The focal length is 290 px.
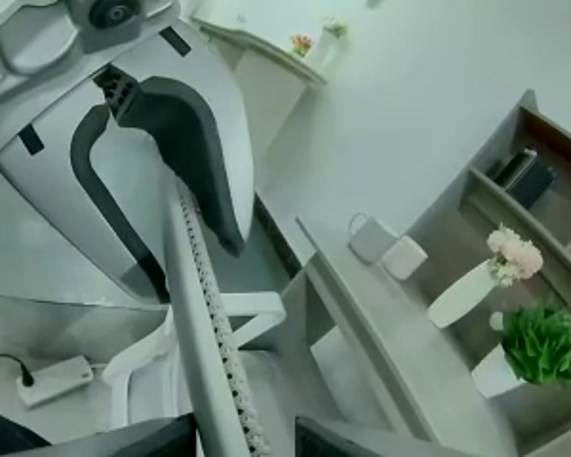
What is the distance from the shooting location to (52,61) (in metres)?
0.074

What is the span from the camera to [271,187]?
1582mm

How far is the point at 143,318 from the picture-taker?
71.0 centimetres

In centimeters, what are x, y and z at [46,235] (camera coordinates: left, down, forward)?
(70.5, -0.7, 68.9)

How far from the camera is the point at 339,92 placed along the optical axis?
1.353m

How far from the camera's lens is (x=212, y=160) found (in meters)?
0.121

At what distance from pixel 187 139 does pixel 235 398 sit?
0.113m

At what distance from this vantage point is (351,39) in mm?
1370

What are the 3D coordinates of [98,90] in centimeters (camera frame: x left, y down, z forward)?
(6.9, -5.6, 9.4)

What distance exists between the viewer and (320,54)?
144.7 centimetres

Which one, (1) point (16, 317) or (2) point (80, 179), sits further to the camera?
(1) point (16, 317)

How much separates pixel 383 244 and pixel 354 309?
9.18 inches

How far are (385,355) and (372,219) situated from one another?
345 millimetres

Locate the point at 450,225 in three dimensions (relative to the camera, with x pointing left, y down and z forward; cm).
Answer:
(-50.3, -2.1, 84.2)

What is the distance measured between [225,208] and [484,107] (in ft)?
3.485

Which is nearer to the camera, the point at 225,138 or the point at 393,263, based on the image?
the point at 225,138

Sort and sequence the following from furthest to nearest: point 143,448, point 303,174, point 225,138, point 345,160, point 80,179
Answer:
point 303,174 > point 345,160 > point 225,138 > point 80,179 > point 143,448

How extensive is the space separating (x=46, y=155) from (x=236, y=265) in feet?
3.673

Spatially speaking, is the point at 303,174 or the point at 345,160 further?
the point at 303,174

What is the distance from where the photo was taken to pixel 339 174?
125.7 centimetres

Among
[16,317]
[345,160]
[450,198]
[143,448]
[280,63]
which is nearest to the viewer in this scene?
[143,448]

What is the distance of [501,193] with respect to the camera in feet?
2.113

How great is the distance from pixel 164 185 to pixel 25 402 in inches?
33.89
